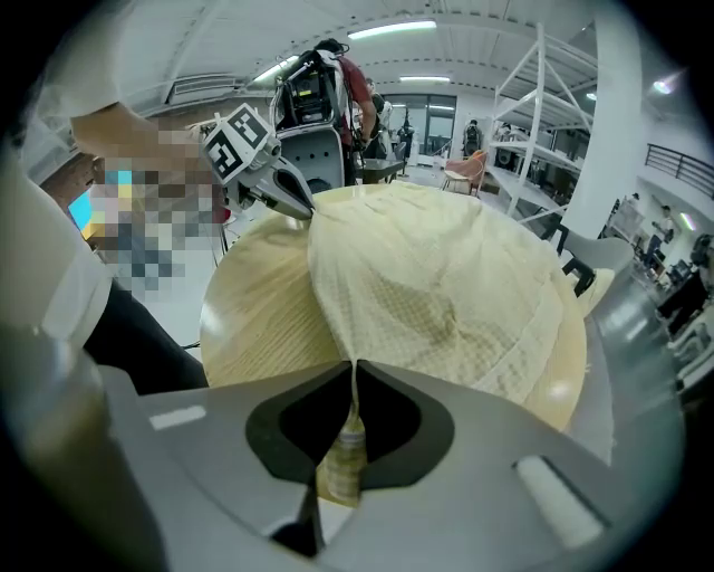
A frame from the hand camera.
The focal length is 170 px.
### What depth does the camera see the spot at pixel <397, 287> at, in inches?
Roughly 6.8 inches.

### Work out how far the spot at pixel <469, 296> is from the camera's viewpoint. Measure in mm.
That's 157 millimeters.

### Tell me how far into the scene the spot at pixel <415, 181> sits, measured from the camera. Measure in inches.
Somewhere near 126.3 inches.

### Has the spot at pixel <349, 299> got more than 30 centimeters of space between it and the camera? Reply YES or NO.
NO

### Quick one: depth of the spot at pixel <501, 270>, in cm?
The depth is 17.6 centimeters.

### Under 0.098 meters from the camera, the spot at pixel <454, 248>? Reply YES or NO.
NO

